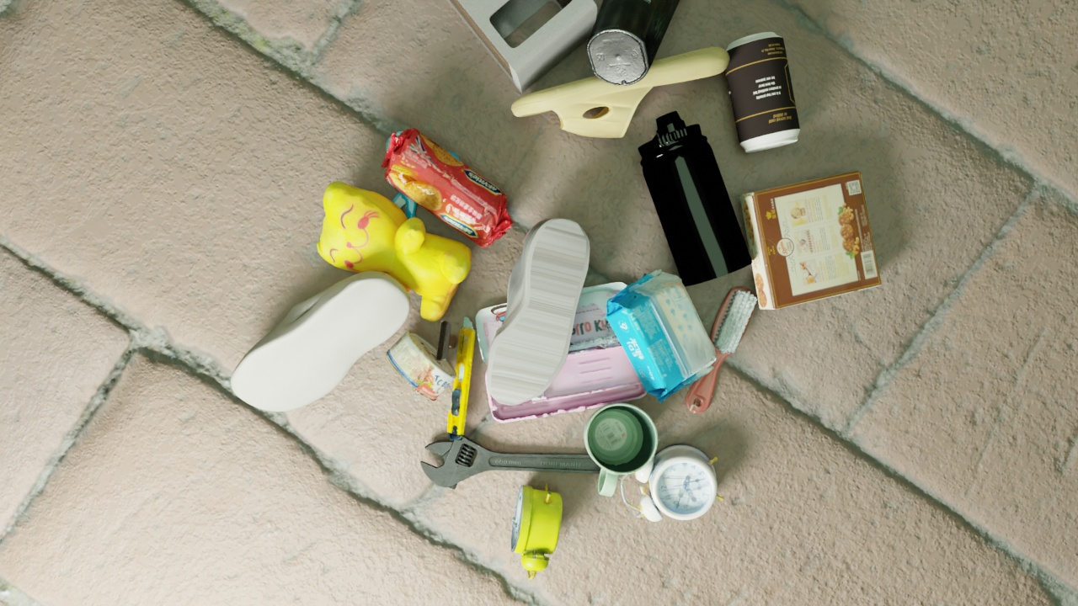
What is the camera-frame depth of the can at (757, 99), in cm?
92.4
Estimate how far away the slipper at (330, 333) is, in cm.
96.3
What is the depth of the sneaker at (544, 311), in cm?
93.8
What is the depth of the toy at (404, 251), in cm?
94.1
